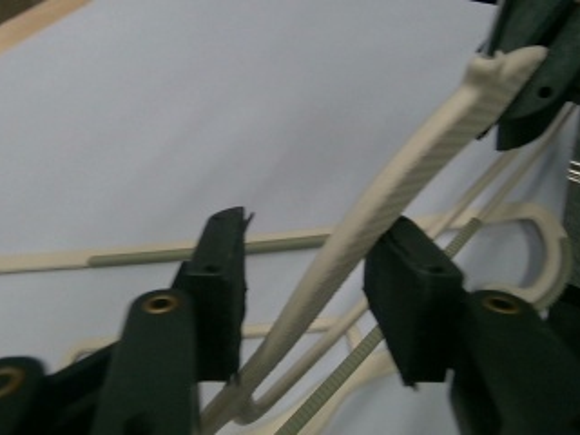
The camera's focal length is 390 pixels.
Q1. What's the camera-distance offset of the point at (385, 38) beyond the point at (162, 176)? Round it.
A1. 4 inches

Q2. Straight-line distance, the point at (78, 51) to the point at (468, 205)? Round it.
A2. 15 inches

Q3. What is the distance between the camera and the point at (183, 189)? Round it.
A3. 11 inches

Q4. If you stretched a string from the point at (305, 122) straight to the point at (385, 38), how long would it be? Round it.
A4. 6 inches

Q5. Determine whether the point at (468, 205) or the point at (305, 122) is closer to the camera.
A5. the point at (468, 205)

